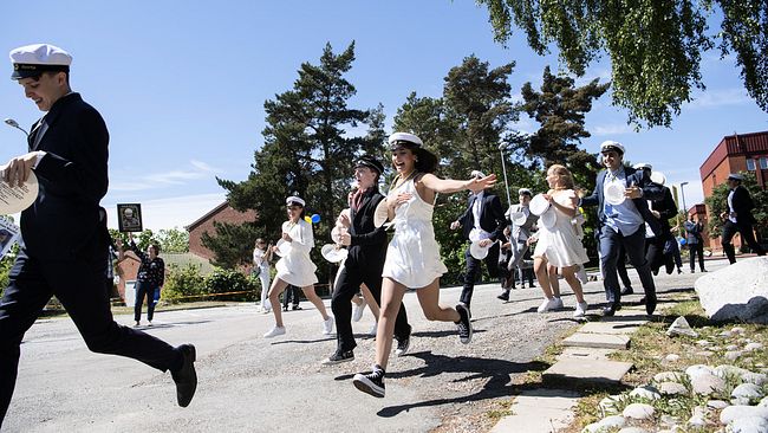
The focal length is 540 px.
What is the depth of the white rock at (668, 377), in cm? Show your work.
Edge pixels: (653, 376), (683, 376)
Actual size ≈ 20.0 cm
Size in the image = 683 - 653 = 30 px
Depth = focal length × actual size / size in the image = 540 × 20.0 / 30 = 360.0 cm
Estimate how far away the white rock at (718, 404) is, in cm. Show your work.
Edge pixels: (706, 402), (729, 405)
Actual size ≈ 12.5 cm
Size in the image = √((729 - 706)² + (405 - 402)²) = 23 px
Depth = focal length × actual size / size in the image = 540 × 12.5 / 23 = 293.5 cm
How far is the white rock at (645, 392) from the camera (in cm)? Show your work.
Edge pixels: (629, 392), (660, 397)
Actual size ≈ 19.1 cm
Size in the image = √((660 - 629)² + (397 - 392)²) = 31 px
Depth = focal length × actual size / size in the image = 540 × 19.1 / 31 = 332.7 cm
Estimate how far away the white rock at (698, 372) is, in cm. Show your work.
Edge pixels: (685, 373), (712, 367)
Actual size ≈ 18.3 cm
Size in the image = √((712 - 685)² + (373 - 367)²) = 28 px
Depth = focal length × actual size / size in the image = 540 × 18.3 / 28 = 352.9 cm
